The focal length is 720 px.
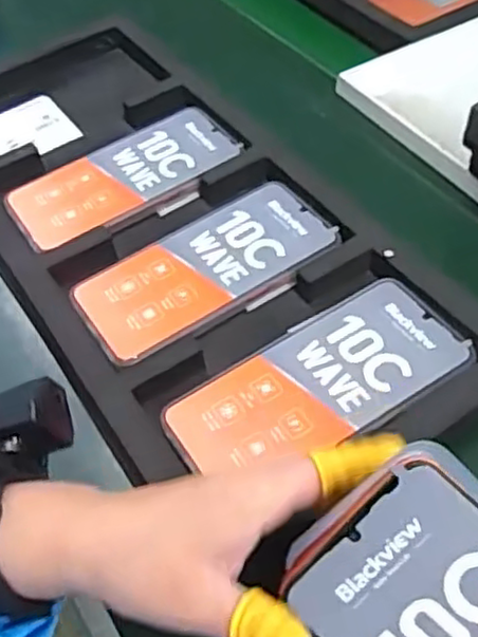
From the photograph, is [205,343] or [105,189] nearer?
[205,343]

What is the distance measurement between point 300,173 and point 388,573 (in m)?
0.32

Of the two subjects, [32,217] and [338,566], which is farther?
[32,217]

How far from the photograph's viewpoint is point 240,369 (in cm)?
42.3

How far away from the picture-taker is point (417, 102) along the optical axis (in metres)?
0.58

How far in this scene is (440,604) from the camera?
261mm

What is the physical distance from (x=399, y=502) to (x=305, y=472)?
41 millimetres

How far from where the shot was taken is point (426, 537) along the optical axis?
259mm

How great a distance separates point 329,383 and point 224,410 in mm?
62

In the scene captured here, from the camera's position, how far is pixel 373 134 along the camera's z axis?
574mm

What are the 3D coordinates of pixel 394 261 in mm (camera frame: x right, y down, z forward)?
(98, -36, 460)

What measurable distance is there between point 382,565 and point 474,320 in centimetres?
20.8

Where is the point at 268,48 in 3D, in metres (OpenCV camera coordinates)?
(0.026, -0.249, 0.663)

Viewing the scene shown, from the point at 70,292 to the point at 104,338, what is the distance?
0.04m

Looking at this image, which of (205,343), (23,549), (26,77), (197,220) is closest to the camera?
(23,549)

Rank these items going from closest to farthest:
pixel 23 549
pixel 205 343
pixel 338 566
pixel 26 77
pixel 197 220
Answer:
1. pixel 338 566
2. pixel 23 549
3. pixel 205 343
4. pixel 197 220
5. pixel 26 77

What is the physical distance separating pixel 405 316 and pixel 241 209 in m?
0.14

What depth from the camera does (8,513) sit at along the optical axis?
30.5 cm

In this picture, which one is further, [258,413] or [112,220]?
[112,220]

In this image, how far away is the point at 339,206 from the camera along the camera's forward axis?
0.49 metres

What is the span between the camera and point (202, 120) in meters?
0.56

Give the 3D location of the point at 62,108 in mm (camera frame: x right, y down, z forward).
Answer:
(-154, -183, 619)

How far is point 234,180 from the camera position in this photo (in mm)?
522
